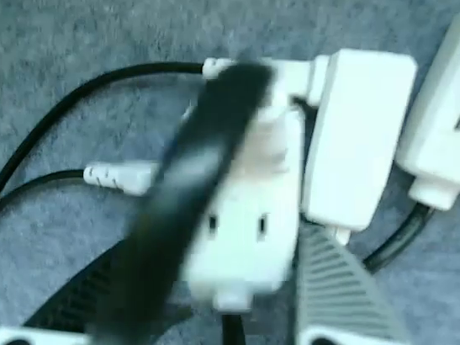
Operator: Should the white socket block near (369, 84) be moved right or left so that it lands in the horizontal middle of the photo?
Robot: left
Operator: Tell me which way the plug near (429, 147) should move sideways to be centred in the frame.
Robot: left
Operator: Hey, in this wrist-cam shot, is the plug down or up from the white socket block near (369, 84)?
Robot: down
